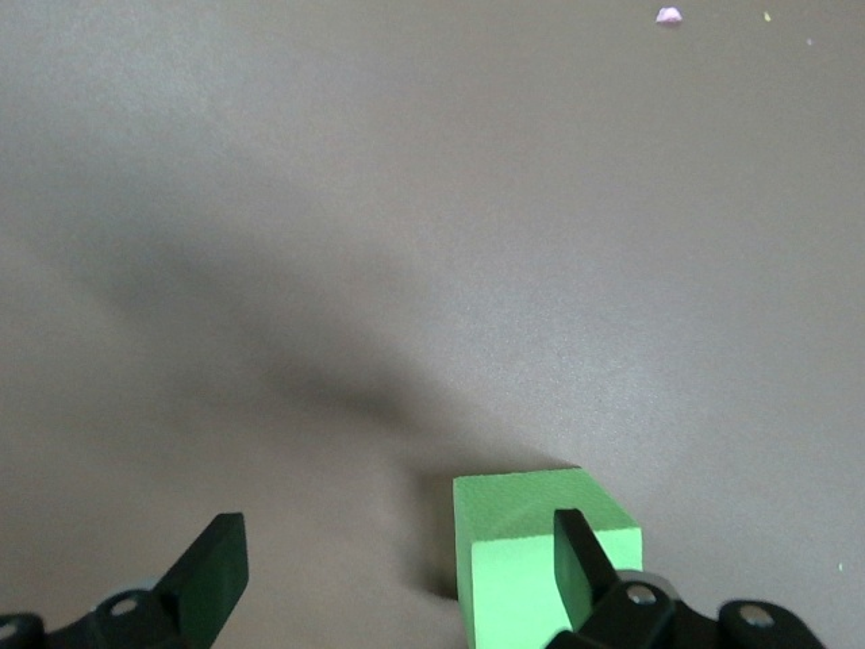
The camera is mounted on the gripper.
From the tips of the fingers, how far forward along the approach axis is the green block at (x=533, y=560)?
Close to 0.010 m.
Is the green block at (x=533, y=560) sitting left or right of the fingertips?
From what I can see, right.
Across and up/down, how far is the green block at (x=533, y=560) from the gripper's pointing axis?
Go 0.044 m right and 0.021 m down.
